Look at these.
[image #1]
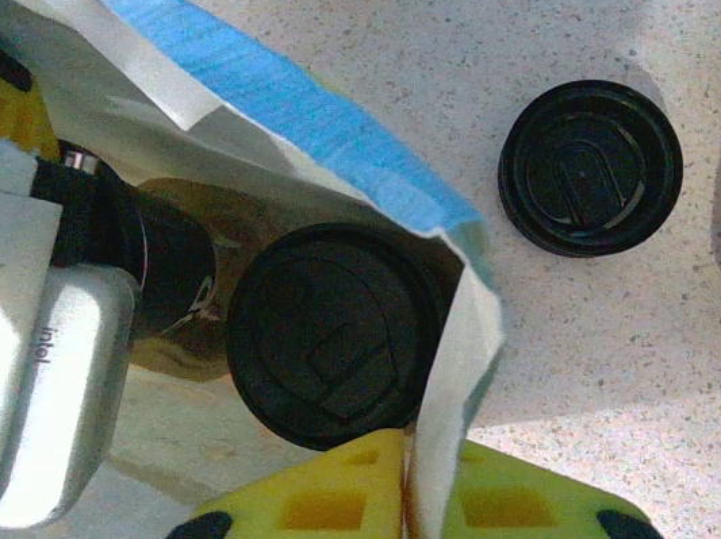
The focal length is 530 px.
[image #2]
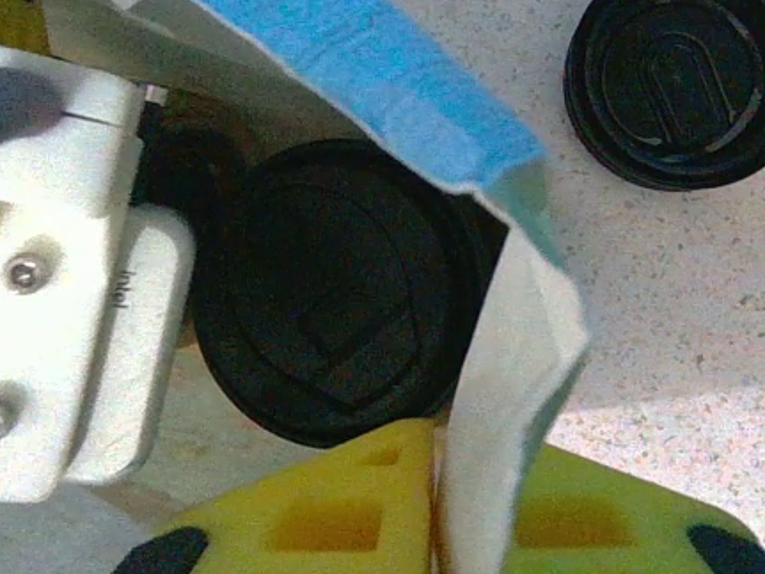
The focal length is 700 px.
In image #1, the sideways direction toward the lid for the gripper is right.
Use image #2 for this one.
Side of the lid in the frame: right.
